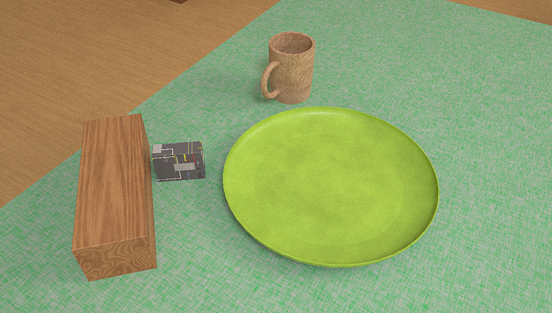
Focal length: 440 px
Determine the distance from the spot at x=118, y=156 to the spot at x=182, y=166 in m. 0.081
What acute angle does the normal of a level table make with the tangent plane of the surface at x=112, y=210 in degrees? 90
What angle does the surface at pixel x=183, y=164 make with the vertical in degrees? 0
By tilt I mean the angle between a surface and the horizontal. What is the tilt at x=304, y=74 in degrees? 88
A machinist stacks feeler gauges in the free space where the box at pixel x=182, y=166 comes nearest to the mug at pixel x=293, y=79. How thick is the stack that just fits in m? 0.139
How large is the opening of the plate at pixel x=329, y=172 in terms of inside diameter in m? 0.274
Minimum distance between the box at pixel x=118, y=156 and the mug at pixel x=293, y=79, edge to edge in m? 0.177
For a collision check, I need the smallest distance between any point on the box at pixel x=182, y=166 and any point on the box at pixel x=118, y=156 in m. 0.009
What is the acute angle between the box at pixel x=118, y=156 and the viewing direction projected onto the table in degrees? 14
